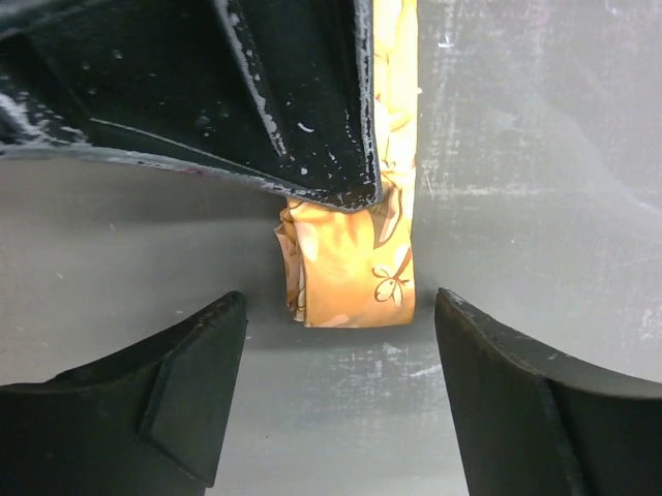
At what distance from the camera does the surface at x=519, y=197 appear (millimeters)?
145 mm or so.
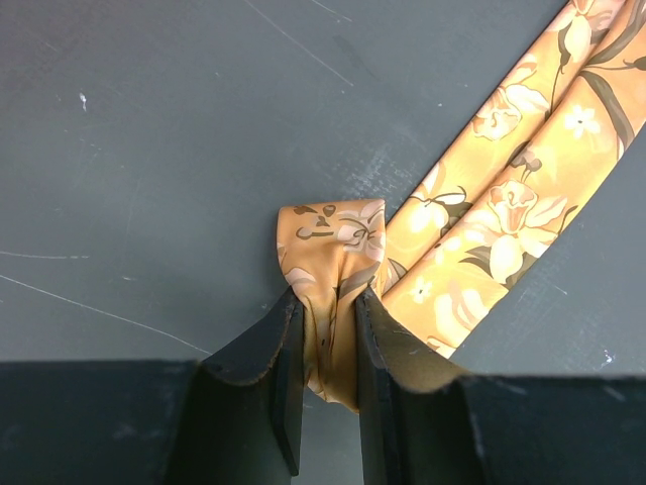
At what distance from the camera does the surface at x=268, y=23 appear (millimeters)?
156 mm or so.
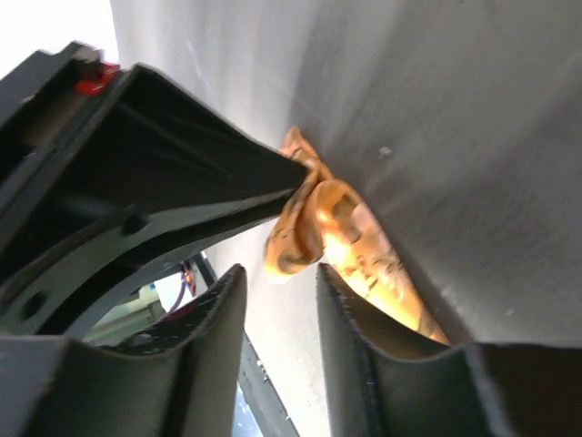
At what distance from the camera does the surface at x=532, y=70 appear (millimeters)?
78 mm or so.
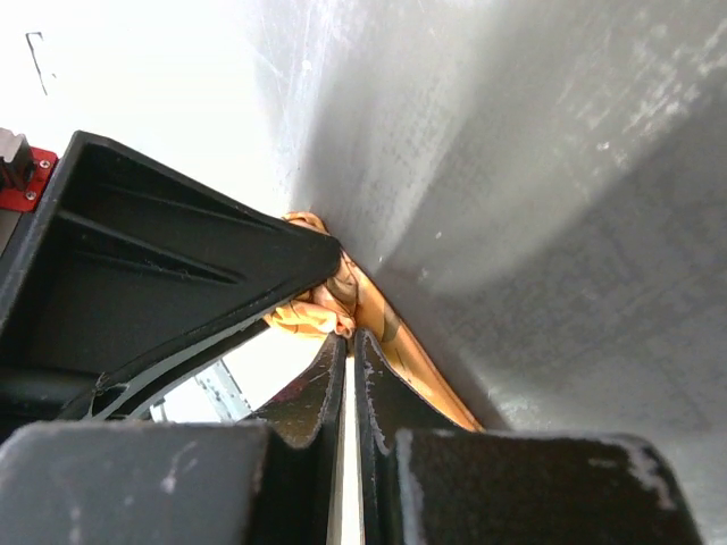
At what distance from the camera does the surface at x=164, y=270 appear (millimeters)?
124 mm or so.
